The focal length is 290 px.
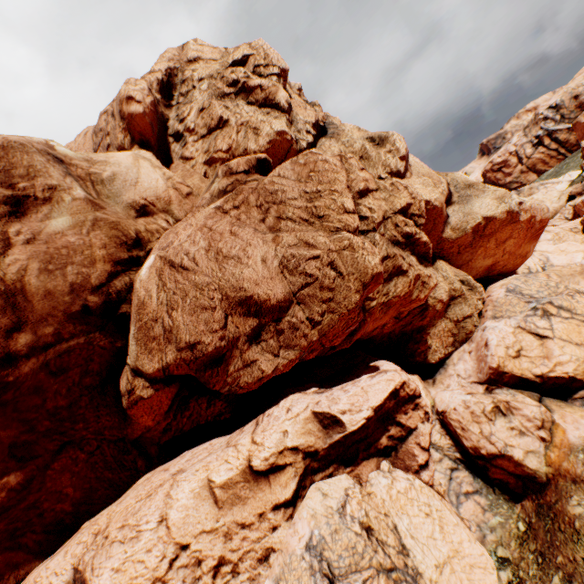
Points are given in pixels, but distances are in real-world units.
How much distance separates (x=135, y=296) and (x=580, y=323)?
18625 mm

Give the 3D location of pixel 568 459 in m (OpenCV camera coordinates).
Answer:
(9.68, 5.85, 10.20)

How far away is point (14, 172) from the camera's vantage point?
31.7 ft

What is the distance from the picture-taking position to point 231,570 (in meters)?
8.82

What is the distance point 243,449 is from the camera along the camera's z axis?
1007 cm

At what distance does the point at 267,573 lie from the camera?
9.09 metres

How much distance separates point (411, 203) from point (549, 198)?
29093 millimetres

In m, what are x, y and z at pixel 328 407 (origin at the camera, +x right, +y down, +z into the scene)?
(1.38, 4.32, 10.93)

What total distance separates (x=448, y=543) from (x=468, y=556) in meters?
0.75

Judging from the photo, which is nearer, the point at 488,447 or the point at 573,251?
the point at 488,447

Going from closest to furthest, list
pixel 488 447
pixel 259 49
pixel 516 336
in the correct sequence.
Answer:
1. pixel 488 447
2. pixel 516 336
3. pixel 259 49

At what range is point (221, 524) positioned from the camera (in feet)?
29.9

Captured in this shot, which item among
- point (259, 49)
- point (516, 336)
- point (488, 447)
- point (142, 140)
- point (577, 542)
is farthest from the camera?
point (259, 49)

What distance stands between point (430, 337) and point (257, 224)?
11.4m

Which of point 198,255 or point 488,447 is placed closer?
point 198,255

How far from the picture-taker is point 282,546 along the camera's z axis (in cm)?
934

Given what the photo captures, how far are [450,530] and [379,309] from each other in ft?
29.7

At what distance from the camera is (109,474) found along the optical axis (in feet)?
39.4

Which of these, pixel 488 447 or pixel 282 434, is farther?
pixel 488 447

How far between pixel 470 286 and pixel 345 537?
13504 millimetres

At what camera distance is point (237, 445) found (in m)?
10.3

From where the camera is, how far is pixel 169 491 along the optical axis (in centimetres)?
944

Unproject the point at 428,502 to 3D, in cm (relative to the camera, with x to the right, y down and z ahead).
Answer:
(557, 859, 1193)
